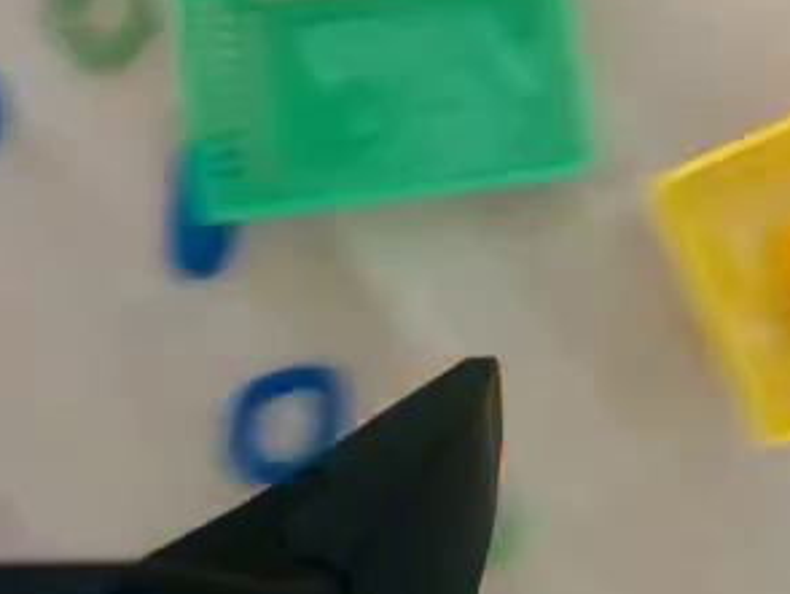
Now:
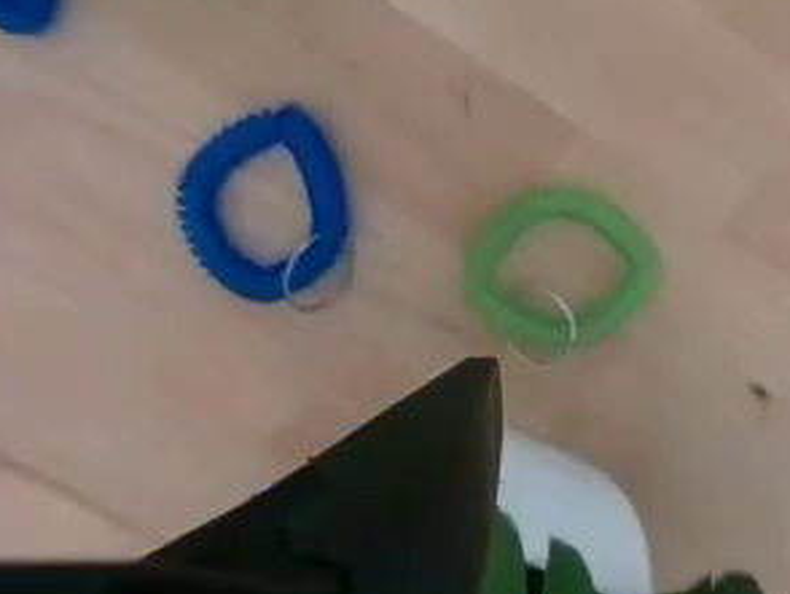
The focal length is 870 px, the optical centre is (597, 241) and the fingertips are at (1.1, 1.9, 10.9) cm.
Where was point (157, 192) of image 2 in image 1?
[224, 393]
